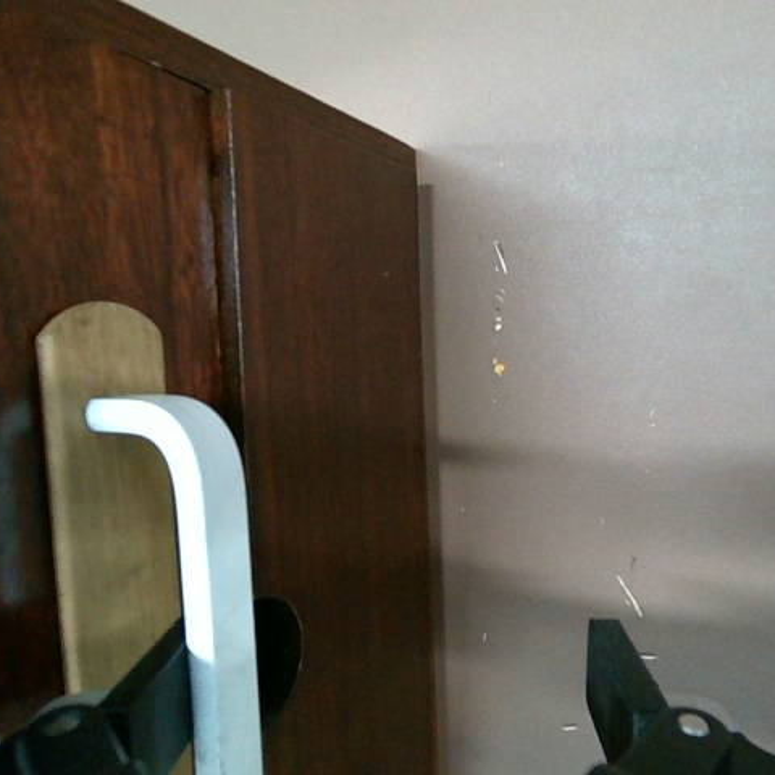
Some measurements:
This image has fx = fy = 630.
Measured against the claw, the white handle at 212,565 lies left.
